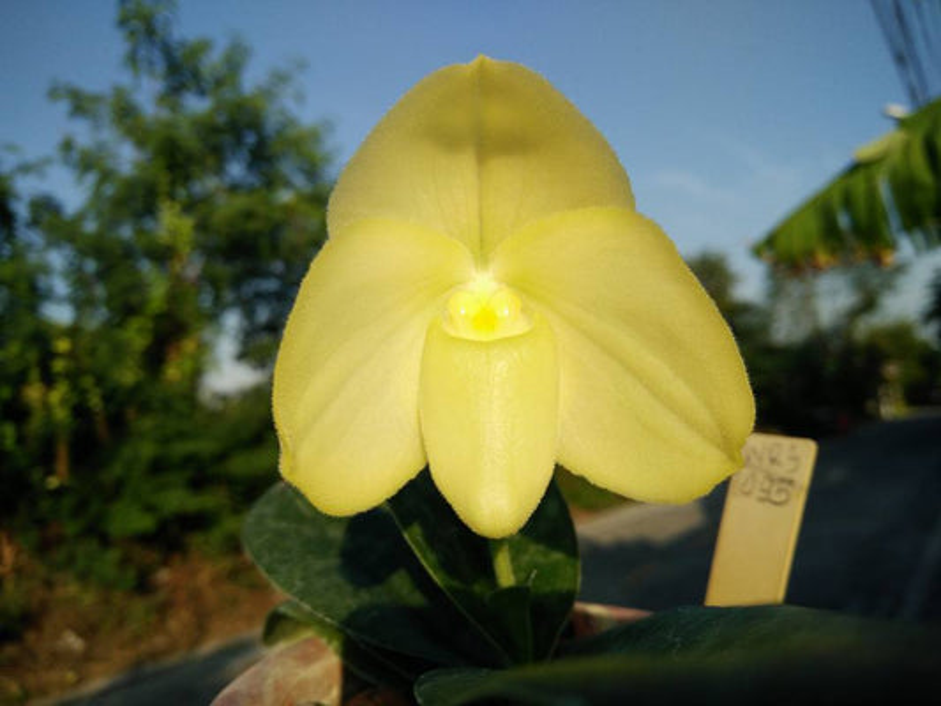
**Question:** Give an estimate of the distance between the flower center at 486,313 and the wooden plant label tag at 761,521. I need it in cm.
**Answer:** 9.4 centimeters

**Question:** Give an estimate of the distance between the orchid petal at 481,159 and pixel 632,260. I need it in cm.
**Answer:** 3.1 centimeters

**Question:** Give an estimate of the distance between pixel 336,313 and pixel 666,329. I need it in cm.
**Answer:** 5.1 centimeters

**Question:** From the camera's point of view, is the flower center or the wooden plant label tag farther away?
**Answer:** the wooden plant label tag

**Question:** At what distance from the camera does the orchid petal at 481,159 appear? I need it in cm.
**Answer:** 12.0 centimeters

**Question:** What is the distance between the camera and pixel 336,313? I need it in cm.
**Answer:** 11.1 centimeters

